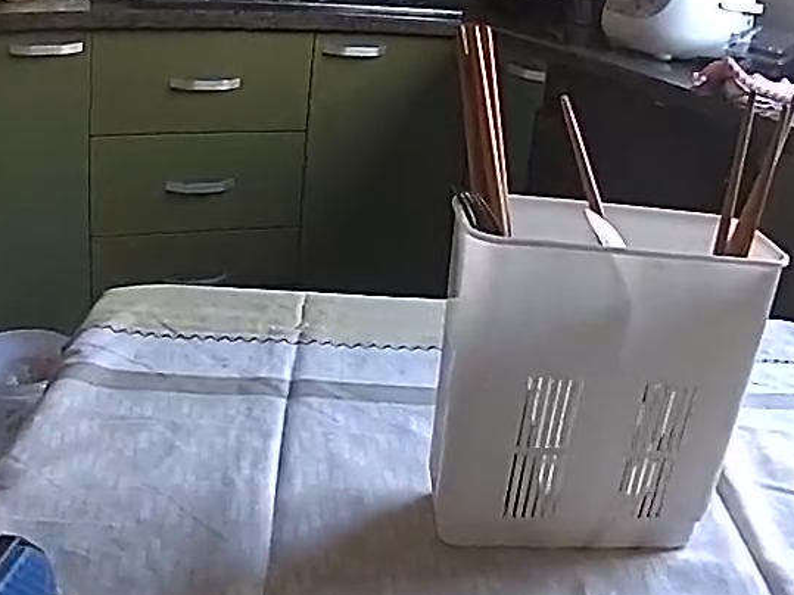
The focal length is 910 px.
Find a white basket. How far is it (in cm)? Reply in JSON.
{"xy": [592, 371], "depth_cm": 38.3}
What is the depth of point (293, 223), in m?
2.005
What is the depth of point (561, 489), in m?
0.410
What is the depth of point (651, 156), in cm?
151.7
